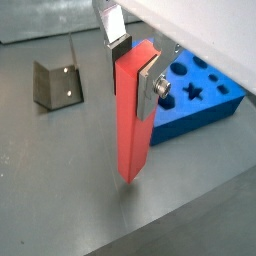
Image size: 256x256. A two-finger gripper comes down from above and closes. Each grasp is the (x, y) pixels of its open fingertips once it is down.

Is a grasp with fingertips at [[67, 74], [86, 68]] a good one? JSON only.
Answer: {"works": true}

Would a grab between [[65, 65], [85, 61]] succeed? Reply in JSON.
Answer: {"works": true}

